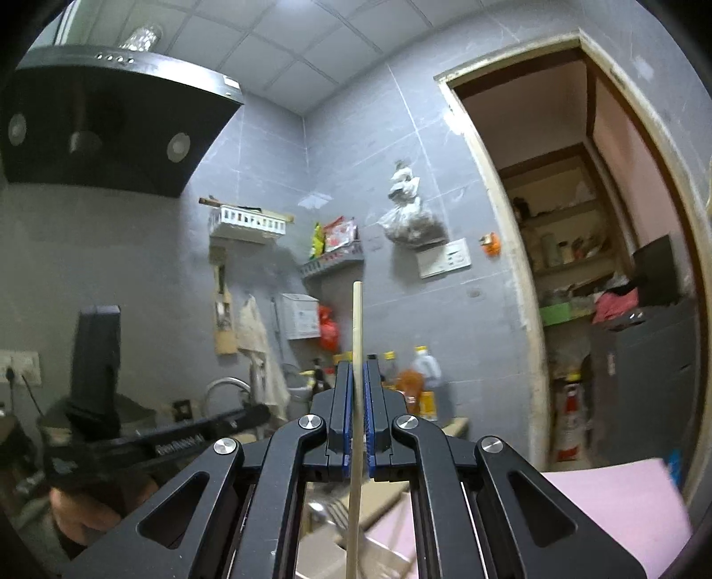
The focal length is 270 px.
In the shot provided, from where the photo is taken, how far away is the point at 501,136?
64.50 inches

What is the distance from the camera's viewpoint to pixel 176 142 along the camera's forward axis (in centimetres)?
50.6

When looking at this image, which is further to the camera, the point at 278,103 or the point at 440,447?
the point at 278,103

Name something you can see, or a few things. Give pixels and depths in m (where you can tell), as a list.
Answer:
- pale wooden chopstick [356,321]
- black range hood [111,120]
- open doorway [579,267]: 1.431 m

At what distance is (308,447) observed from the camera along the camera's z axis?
7.4 cm

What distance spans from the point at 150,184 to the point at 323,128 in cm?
90.9

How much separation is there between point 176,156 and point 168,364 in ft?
1.89

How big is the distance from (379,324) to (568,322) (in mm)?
1481

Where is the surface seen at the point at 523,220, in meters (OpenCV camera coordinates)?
(1.257, -0.565, 1.676)

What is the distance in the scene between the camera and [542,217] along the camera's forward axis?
5.214 ft

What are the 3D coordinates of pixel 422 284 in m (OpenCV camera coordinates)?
(0.224, -0.041, 0.862)

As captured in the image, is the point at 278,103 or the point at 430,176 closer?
the point at 430,176

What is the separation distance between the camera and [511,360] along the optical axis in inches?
26.63

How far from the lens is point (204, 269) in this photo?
0.78 m

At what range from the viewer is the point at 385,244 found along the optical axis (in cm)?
96.0

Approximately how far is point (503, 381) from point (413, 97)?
3.563 feet

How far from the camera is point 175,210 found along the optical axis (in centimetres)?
72.3

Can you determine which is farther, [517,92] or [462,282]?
[517,92]
